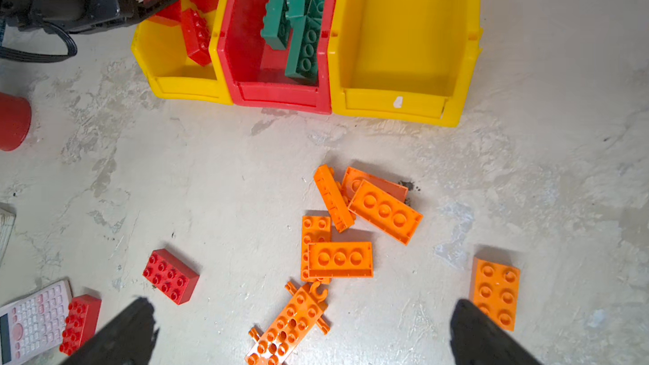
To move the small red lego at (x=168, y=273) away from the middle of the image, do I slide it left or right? Left
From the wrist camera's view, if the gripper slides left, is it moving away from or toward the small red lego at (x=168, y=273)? Toward
